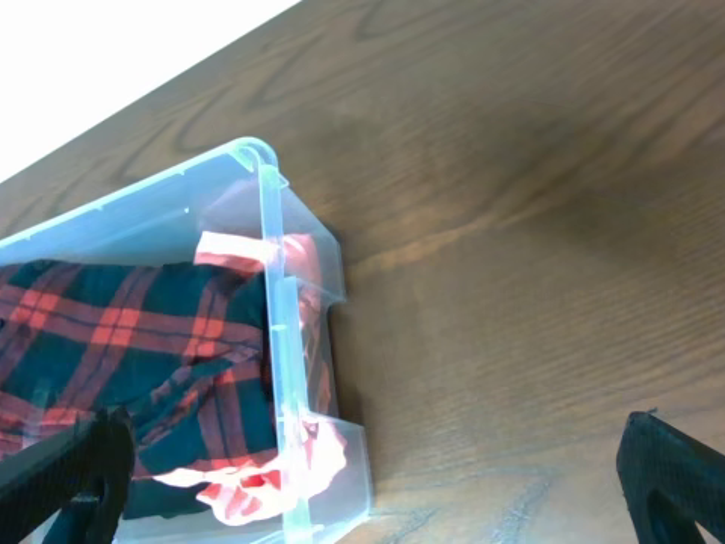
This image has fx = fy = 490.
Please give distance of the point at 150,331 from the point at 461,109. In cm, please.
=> Close to 31.1 centimetres.
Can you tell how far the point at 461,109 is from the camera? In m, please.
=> Looks like 0.428 metres.
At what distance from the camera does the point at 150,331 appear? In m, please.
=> Roughly 0.353 metres.
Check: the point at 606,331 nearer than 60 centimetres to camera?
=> yes
